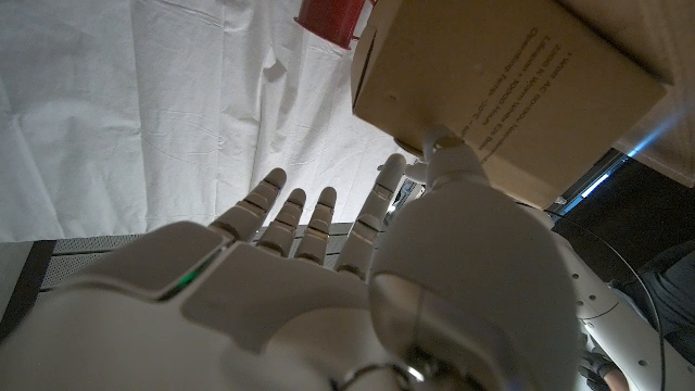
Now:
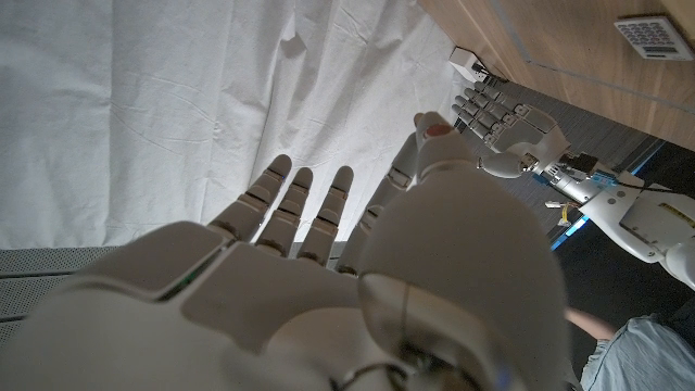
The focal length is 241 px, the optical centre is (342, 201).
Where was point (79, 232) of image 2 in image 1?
[129, 224]
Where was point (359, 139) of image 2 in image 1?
[344, 137]
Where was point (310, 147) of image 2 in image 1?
[299, 147]
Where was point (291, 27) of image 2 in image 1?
[271, 57]
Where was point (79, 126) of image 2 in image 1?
[122, 150]
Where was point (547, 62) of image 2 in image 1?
hidden
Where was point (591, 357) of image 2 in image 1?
hidden
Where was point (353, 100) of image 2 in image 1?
[333, 106]
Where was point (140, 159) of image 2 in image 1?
[165, 169]
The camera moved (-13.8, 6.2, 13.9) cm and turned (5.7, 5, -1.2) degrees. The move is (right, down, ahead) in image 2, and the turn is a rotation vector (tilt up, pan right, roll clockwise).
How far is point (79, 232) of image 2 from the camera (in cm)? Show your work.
In image 1: (129, 224)
Lens distortion: small
Corrected for the turn = (129, 224) rotated by (-5.7, -5, 1.2) degrees = (84, 246)
Shift in y = 246 − 232 = 14 px
Pixels from centre = 246 − 201 = 45 px
Depth = (focal length × move down − pixels from centre × move ahead) / shift = (241 × 6.2 − 45 × 13.9) / 14 = (1494.2 − 625.5) / 14 = 868.7 / 14 = 62.1 cm
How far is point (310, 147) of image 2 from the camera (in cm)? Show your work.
In image 1: (299, 147)
Lens distortion: small
Corrected for the turn = (299, 147) rotated by (-5.7, -5, 1.2) degrees = (279, 170)
Shift in x = 279 − 310 = -31 px
Pixels from centre = 279 − 342 = -63 px
Depth = (focal length × move right − pixels from centre × move ahead) / shift = (241 × (-13.8) − (-63) × 13.9) / (-31) = (-3325.8 − (-875.7)) / (-31) = -2450.1 / (-31) = 79.0 cm
